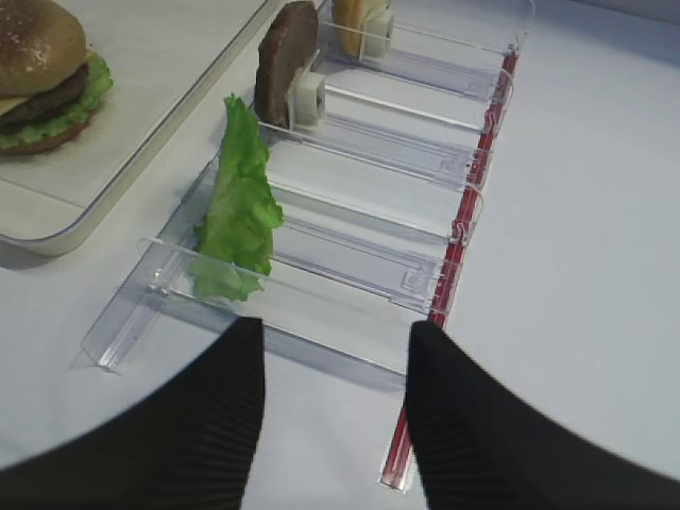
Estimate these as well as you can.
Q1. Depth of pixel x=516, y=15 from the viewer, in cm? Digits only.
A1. 52.6

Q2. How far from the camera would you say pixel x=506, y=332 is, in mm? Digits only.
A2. 318

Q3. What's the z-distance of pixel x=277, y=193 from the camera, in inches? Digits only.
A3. 14.7

